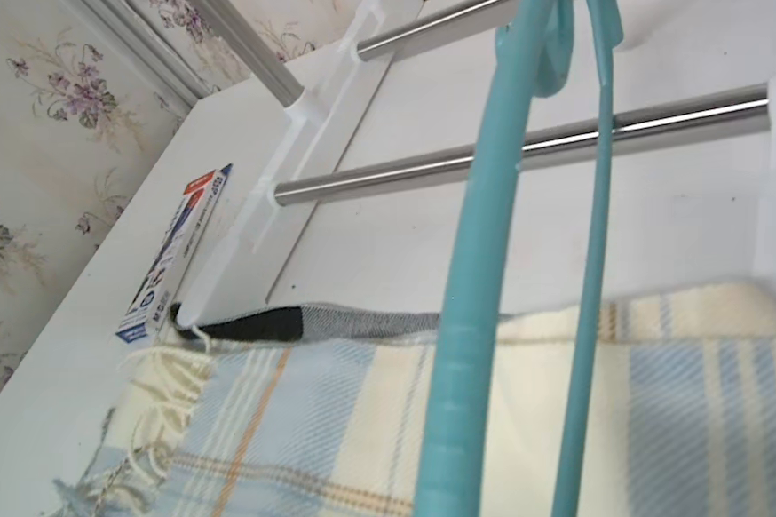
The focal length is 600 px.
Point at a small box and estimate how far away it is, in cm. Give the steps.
Location: (171, 253)
Endpoints: (132, 342), (215, 169)
Span in the image = √((215 - 132)² + (342 - 169)²) = 192 px
True span ≈ 18.5 cm
Depth = focal length · true span / span in the image = 600 · 18.5 / 192 = 57.8 cm
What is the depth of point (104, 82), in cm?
82.0
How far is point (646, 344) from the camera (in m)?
0.195
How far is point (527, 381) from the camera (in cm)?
22.5
